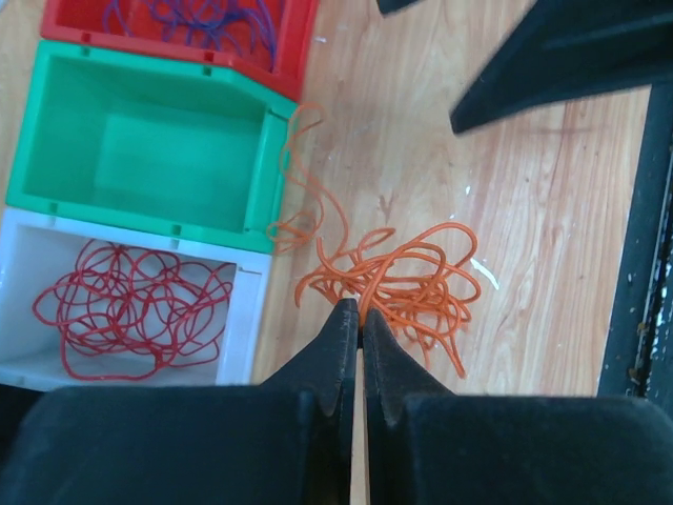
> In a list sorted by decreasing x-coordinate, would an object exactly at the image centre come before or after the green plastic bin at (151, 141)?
before
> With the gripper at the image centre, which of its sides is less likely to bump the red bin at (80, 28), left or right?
right
